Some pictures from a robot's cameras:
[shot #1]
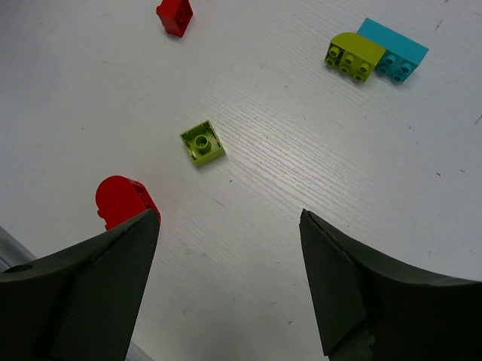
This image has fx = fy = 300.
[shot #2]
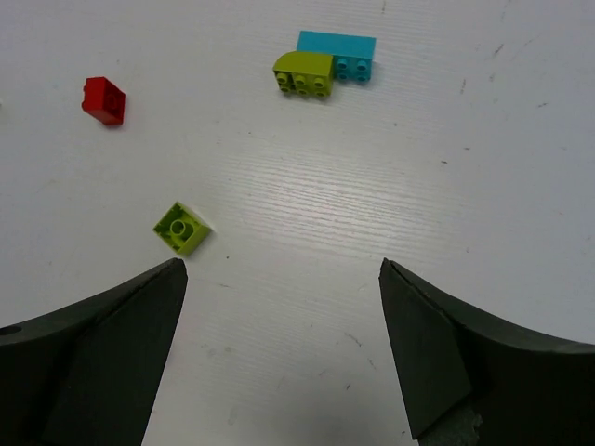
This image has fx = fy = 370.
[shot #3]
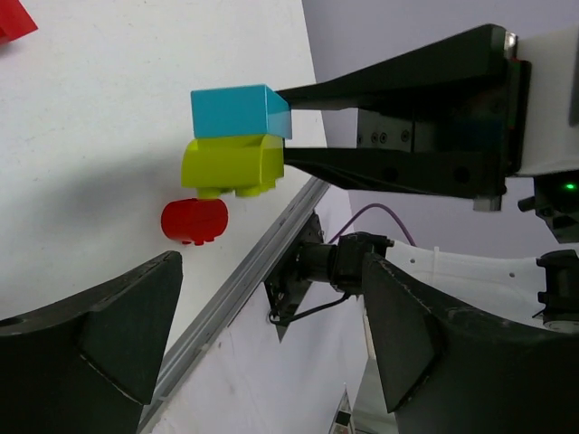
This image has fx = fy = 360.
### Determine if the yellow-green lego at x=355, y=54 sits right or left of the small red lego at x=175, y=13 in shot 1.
Right

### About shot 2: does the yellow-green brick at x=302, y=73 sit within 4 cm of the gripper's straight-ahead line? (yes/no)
Yes

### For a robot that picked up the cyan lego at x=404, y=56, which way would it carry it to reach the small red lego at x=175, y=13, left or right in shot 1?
Left

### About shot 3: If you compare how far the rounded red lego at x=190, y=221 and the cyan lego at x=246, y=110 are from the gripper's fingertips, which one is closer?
The cyan lego

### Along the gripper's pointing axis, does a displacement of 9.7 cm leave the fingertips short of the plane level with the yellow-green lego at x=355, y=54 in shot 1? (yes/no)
Yes

